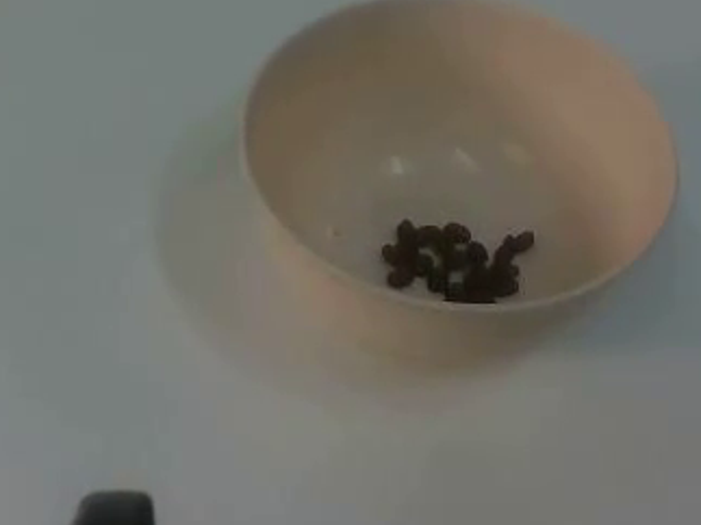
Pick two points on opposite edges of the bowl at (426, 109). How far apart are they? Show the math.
True size ≈ 14.4 cm
Opposite edges: (264, 226), (657, 106)
Size in pixels = sqrt((657 - 264)^2 + (226 - 106)^2) = 411 px
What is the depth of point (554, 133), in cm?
50.3
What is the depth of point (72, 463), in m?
0.443
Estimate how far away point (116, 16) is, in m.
0.589
